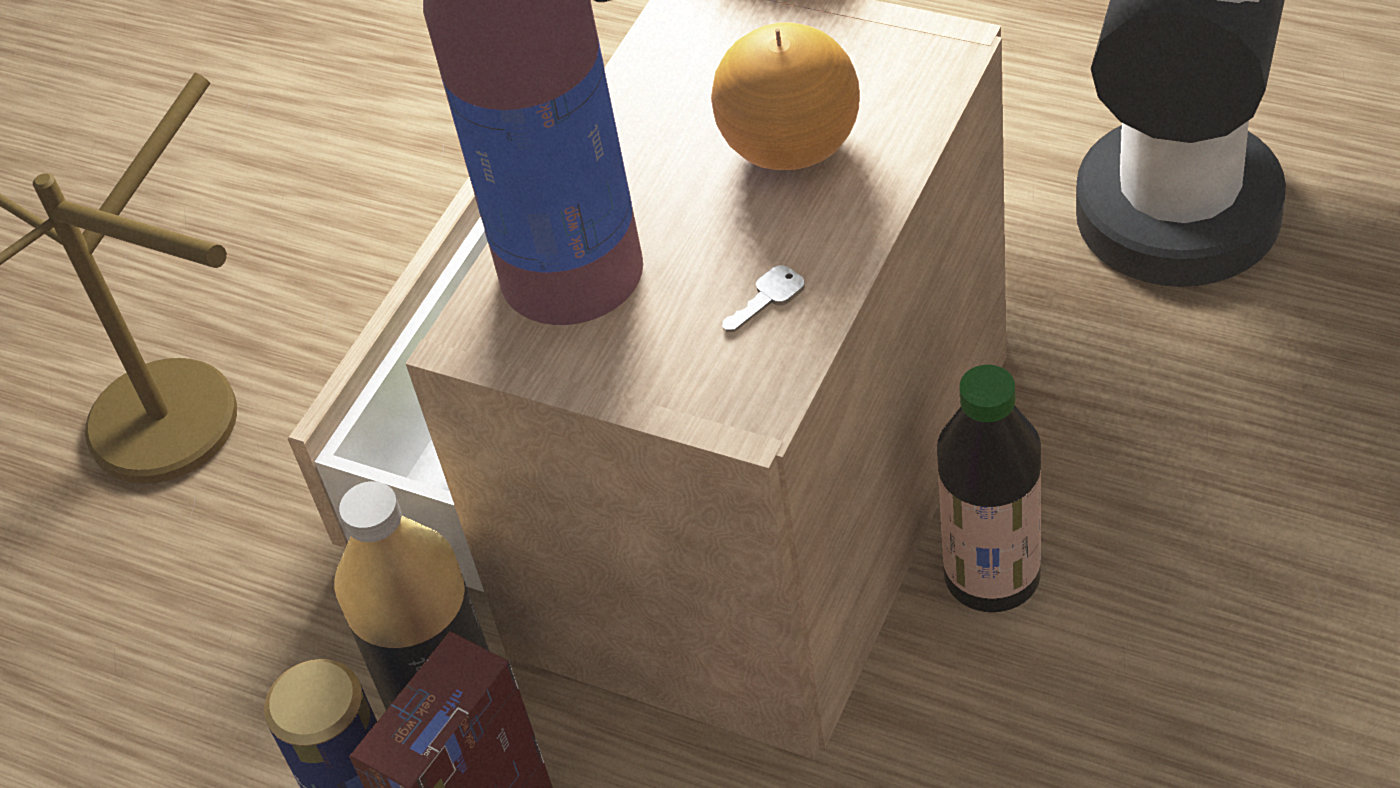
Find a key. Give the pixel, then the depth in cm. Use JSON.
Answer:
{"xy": [768, 294], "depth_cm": 109.9}

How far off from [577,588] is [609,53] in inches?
22.70

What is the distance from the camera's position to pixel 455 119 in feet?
3.354

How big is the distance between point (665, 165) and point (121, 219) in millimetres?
328

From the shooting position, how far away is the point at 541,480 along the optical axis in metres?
1.134

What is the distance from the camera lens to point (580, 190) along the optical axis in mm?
1040

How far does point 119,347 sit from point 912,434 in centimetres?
51.9

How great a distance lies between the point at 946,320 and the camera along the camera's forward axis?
1251 millimetres

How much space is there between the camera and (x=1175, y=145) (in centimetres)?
137.4

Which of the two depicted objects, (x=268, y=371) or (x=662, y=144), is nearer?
(x=662, y=144)

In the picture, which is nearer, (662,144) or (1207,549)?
(662,144)

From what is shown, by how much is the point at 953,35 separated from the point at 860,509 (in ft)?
0.885

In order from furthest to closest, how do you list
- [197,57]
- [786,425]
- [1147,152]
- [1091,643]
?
[197,57]
[1147,152]
[1091,643]
[786,425]

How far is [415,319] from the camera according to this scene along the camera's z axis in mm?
1353

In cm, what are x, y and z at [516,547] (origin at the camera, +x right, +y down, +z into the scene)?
(-10.2, 8.5, 120.2)

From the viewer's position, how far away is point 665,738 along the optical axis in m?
1.264

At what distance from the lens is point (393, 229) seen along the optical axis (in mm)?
1558

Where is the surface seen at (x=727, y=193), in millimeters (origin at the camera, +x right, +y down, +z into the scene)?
(15, -107, 1153)
